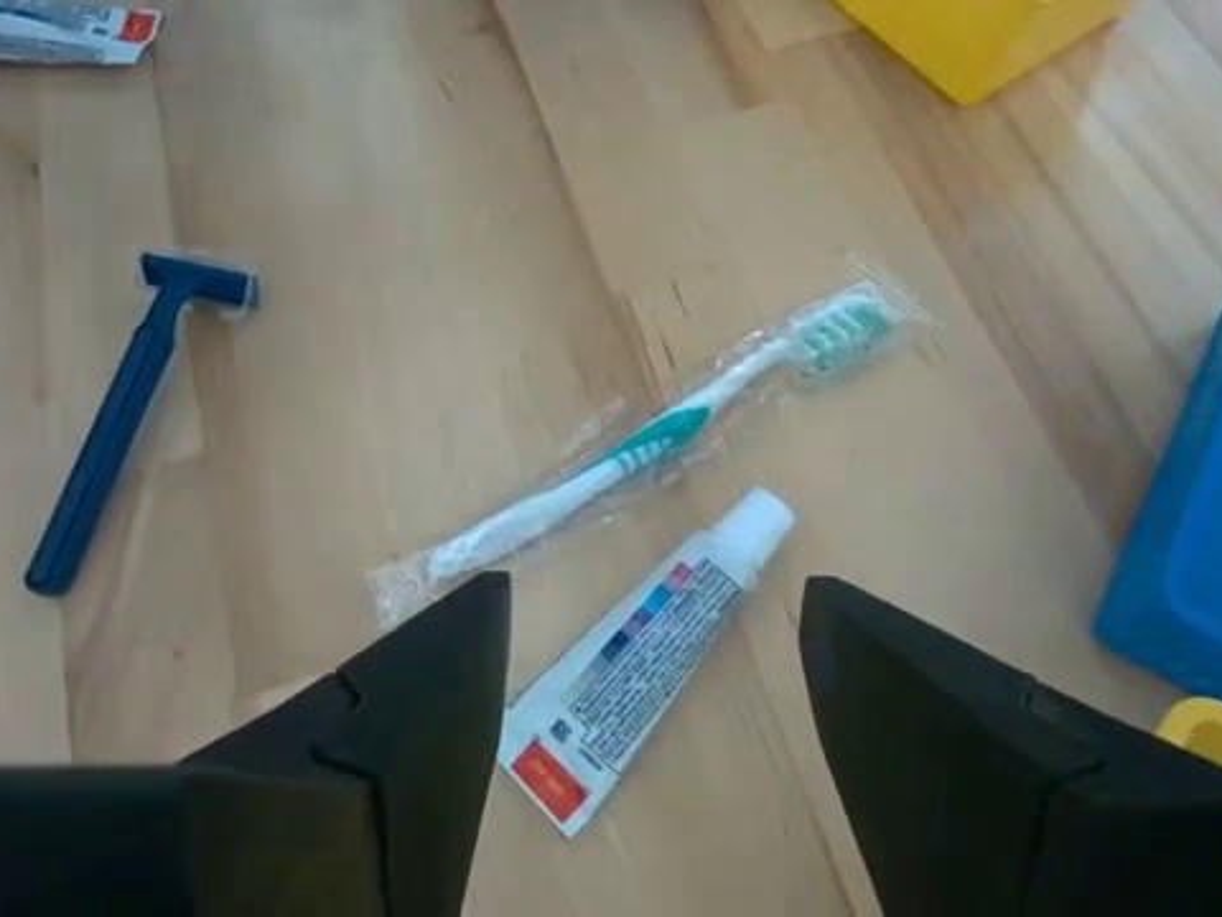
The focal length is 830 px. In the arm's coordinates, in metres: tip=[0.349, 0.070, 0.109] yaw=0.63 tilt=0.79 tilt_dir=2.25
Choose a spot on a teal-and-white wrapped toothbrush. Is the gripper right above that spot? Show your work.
Teal-and-white wrapped toothbrush: at (640, 459)
Spot straight below the gripper: (657, 716)
Gap right in the image: about -0.002 m
Gap up in the image: about 0.075 m
Image right, in the arm's axes = (cos(yaw), sin(yaw)) = (cos(0.63), sin(0.63)) = (0.808, 0.589)
Image up, in the arm's axes = (-sin(yaw), cos(yaw)) = (-0.589, 0.808)
Move = gap right * image right + gap up * image up = -0.002 * (0.808, 0.589) + 0.075 * (-0.589, 0.808) = (-0.046, 0.059) m
New position = tip + move = (0.349, 0.070) + (-0.046, 0.059) = (0.303, 0.129) m
Distance to move = sqrt((-0.046)^2 + 0.059^2) = 0.075 m
Lined up (within 0.02 m)? 0.075 >= 0.02, so no
